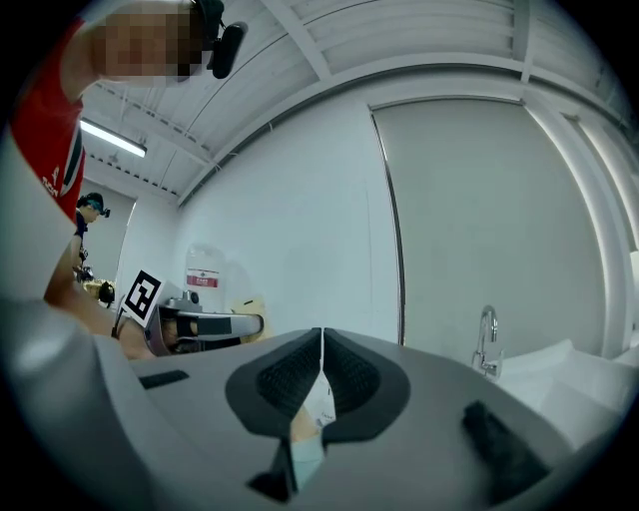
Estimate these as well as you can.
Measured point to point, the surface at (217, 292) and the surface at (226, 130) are 186 cm apart.
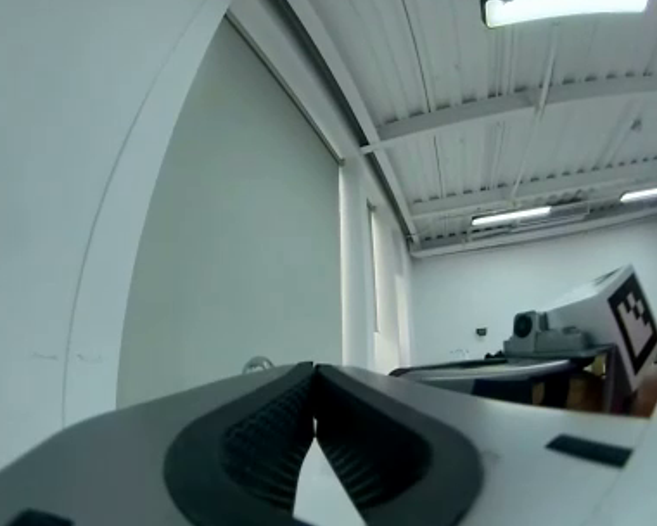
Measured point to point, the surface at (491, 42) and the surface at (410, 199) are 241 cm apart.
